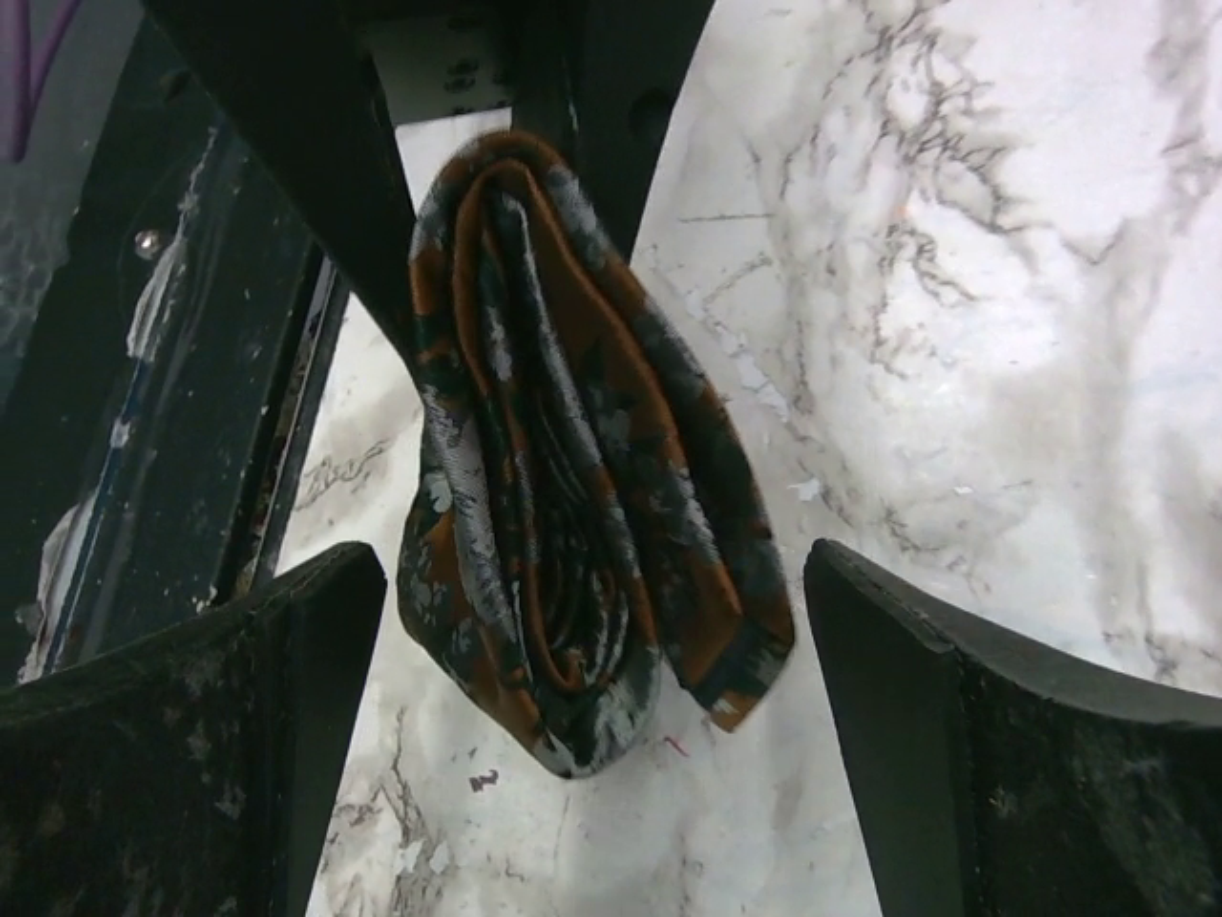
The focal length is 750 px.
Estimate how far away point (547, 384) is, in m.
0.137
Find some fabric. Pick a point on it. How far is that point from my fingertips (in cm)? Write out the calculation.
Where the fingertips would meet: at (587, 562), depth ≈ 14.9 cm
Fabric: at (587, 535), depth ≈ 14.8 cm
Ahead = object depth - fingertip depth = 14.8 - 14.9 = -0.1 cm
Right of the fingertips ≈ 0.0 cm
Down from the fingertips ≈ -0.5 cm
Straight-line distance = √(ahead² + right² + down²) = √((-0.1)² + 0.0² + (-0.5)²) = 0.5 cm
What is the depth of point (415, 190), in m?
0.288
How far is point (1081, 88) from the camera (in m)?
0.233
